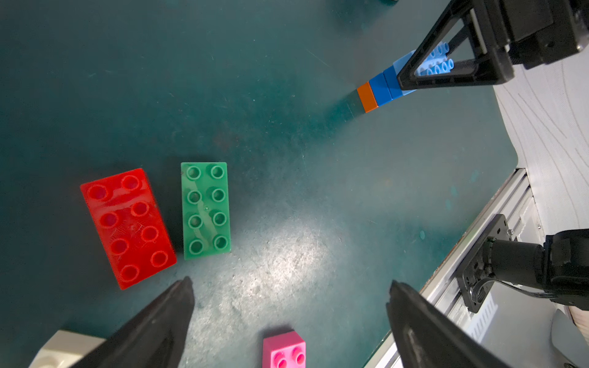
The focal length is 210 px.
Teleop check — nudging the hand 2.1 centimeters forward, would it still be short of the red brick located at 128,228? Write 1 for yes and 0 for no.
1
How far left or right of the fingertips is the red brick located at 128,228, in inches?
4.0 inches to the left
